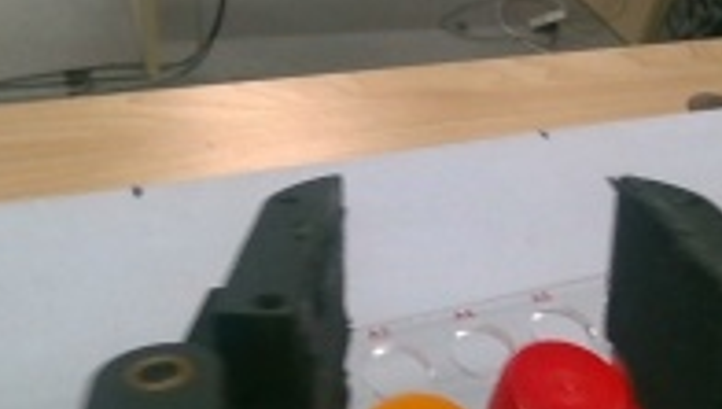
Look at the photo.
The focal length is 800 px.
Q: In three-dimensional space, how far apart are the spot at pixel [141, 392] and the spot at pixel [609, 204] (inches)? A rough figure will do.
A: 13
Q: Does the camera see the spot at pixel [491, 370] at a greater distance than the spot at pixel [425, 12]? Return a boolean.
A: False
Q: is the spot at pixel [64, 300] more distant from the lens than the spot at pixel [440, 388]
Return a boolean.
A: True
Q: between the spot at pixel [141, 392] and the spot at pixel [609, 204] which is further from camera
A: spot at pixel [609, 204]
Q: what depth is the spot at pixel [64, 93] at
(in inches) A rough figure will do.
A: 62
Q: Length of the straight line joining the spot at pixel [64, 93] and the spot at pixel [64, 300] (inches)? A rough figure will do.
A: 55
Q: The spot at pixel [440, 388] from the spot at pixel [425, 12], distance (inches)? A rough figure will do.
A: 75
